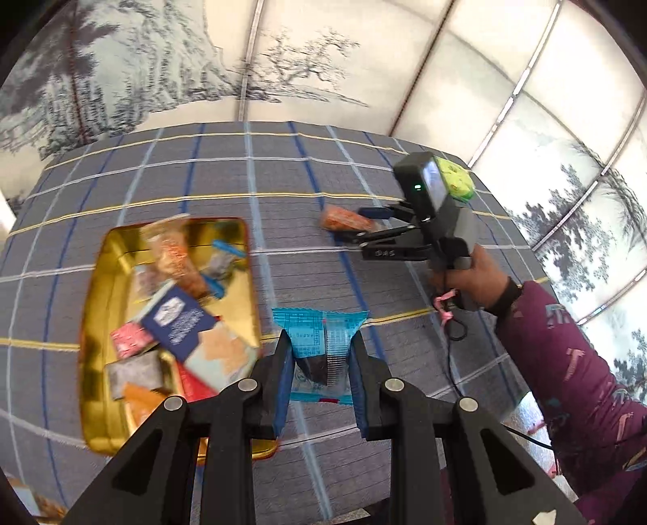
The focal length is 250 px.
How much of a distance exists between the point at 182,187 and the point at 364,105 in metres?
0.594

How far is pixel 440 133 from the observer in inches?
29.42

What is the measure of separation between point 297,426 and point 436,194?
27.0cm

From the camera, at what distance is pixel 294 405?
0.213 metres

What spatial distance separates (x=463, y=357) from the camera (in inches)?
11.33

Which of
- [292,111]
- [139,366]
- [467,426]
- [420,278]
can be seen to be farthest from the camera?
[292,111]

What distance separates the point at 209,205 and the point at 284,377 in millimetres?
308

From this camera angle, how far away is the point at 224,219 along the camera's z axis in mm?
248

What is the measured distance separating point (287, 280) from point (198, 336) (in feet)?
0.407

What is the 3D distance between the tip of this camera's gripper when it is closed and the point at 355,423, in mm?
146

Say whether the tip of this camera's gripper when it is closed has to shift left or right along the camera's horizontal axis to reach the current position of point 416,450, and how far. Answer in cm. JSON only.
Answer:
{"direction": "right", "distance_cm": 2.3}

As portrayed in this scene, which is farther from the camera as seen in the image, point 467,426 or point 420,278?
point 420,278

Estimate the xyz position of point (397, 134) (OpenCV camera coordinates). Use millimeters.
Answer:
(258, -486, 733)

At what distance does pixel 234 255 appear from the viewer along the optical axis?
0.854ft

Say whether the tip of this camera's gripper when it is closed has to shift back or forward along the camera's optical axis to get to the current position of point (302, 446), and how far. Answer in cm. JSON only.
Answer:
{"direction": "forward", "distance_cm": 6.2}

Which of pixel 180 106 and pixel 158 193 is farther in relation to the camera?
pixel 180 106

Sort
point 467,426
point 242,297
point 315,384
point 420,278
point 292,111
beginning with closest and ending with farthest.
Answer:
point 467,426, point 315,384, point 242,297, point 420,278, point 292,111

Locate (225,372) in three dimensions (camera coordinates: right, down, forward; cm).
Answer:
(-8.1, 8.2, 18.7)

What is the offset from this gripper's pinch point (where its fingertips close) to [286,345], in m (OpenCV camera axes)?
(-0.015, -0.006, -0.030)

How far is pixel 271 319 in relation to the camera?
0.256 metres

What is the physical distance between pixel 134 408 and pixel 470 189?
698 millimetres

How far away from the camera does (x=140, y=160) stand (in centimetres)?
34.0

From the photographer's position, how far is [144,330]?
0.606 ft

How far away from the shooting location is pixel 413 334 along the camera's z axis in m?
0.289

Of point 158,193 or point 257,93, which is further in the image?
point 257,93

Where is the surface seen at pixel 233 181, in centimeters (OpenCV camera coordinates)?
(-13.9, -14.7, 35.7)

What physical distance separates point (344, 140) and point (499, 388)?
58.9 cm
